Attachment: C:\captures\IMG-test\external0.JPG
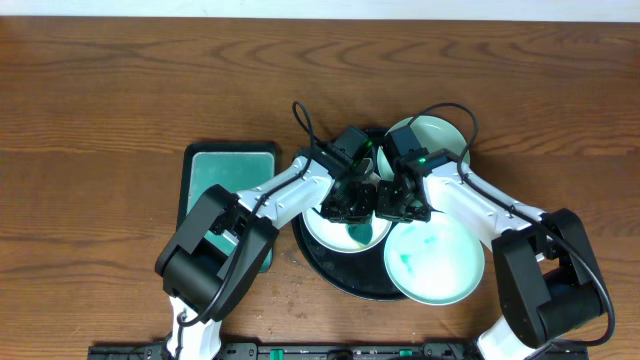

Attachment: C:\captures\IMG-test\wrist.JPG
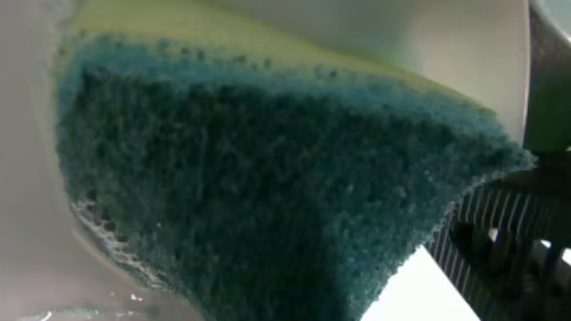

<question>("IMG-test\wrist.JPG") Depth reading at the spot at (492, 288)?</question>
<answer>3.4 inches or so.</answer>
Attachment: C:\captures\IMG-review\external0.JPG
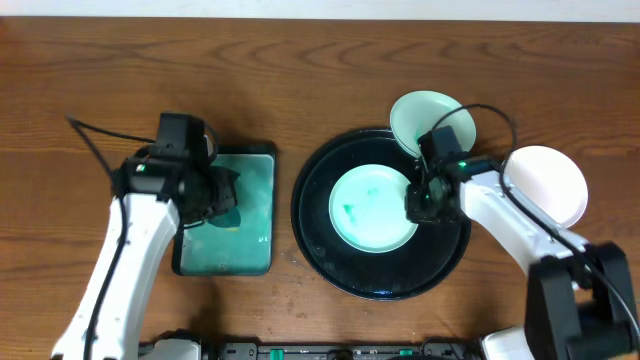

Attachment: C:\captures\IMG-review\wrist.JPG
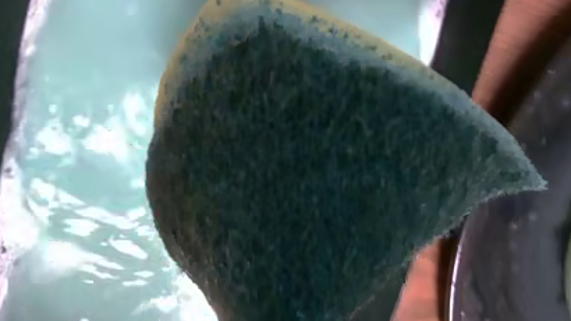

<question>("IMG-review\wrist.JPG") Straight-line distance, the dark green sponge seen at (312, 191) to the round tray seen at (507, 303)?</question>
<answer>The distance is about 9.3 inches.</answer>
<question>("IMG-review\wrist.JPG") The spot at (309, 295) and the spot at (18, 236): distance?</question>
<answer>About 6.9 inches.</answer>
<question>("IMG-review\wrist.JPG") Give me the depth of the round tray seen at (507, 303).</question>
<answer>Its depth is about 10.3 inches.</answer>
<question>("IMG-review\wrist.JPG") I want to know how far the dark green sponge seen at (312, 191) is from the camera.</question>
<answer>I'd estimate 3.0 inches.</answer>
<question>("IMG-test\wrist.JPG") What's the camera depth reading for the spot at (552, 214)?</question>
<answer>Its depth is about 3.1 inches.</answer>
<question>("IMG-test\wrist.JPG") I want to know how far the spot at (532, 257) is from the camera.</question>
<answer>It's roughly 3.4 inches from the lens.</answer>
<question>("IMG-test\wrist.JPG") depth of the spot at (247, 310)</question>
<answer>About 2.7 inches from the camera.</answer>
